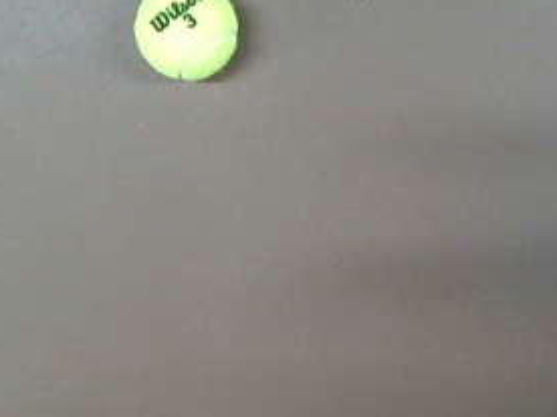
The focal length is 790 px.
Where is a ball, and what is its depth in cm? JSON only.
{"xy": [186, 19], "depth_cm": 49.9}
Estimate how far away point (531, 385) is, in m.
0.62
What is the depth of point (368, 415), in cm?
62.5
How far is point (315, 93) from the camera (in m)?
0.57
